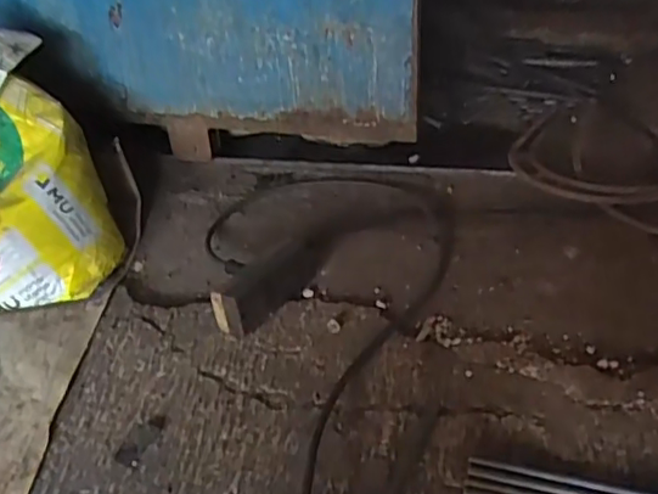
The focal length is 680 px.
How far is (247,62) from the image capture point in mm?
1047

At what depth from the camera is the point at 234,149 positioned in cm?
117.8

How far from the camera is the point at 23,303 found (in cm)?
89.2

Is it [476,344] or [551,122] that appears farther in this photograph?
[551,122]

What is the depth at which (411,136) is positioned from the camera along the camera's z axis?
1055 millimetres

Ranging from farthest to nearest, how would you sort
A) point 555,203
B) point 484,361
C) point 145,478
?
1. point 555,203
2. point 484,361
3. point 145,478

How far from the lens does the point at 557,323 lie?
78.9 centimetres

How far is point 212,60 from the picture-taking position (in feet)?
3.47

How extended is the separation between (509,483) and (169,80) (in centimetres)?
80.6

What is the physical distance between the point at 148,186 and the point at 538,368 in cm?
68.0

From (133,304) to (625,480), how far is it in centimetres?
60.3

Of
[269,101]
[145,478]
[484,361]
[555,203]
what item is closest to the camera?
[145,478]

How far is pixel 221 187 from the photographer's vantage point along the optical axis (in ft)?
3.67

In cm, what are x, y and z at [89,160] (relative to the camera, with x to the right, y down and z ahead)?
(-35.2, -12.8, 99.9)

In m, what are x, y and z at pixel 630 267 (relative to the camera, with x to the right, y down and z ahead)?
(0.375, 0.025, 0.853)

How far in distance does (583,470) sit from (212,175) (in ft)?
2.50

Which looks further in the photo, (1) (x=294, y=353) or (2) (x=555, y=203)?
(2) (x=555, y=203)

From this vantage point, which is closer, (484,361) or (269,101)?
(484,361)

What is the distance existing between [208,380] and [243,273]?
17.6cm

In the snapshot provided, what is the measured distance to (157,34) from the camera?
107.6 centimetres

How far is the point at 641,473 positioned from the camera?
2.075 feet

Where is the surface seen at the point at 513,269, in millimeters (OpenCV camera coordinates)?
(232, 28, 859)

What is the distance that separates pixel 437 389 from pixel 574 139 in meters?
0.56
